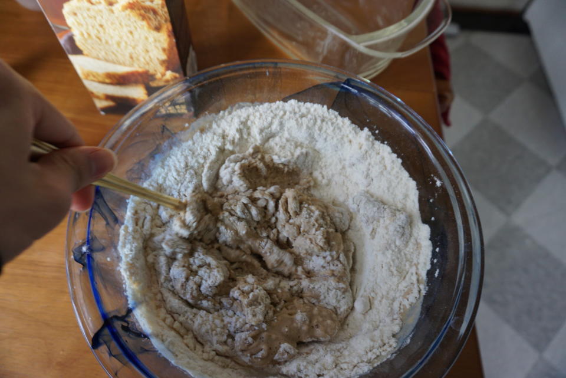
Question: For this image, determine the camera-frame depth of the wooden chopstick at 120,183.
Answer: It's about 28.7 centimeters away.

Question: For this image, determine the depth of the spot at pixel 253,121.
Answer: It's about 35.9 centimeters away.

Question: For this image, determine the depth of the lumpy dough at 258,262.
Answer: It's about 33.0 centimeters away.

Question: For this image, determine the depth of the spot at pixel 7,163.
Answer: It's about 21.5 centimeters away.

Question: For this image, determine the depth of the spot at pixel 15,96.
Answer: It's about 22.5 centimeters away.

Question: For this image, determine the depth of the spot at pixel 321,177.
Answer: It's about 36.0 centimeters away.

